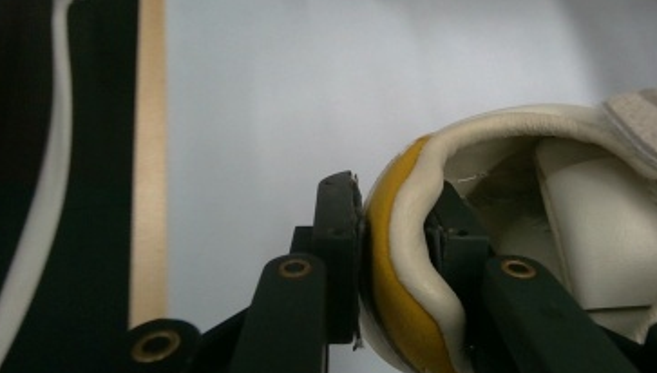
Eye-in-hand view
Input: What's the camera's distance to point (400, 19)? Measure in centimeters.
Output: 20.6cm
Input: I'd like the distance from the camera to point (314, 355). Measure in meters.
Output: 0.051m
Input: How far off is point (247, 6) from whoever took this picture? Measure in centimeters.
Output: 21.5cm
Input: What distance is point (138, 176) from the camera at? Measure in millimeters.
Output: 200mm
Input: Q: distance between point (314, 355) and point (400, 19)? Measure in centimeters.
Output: 19.5cm
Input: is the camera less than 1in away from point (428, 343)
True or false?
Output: False
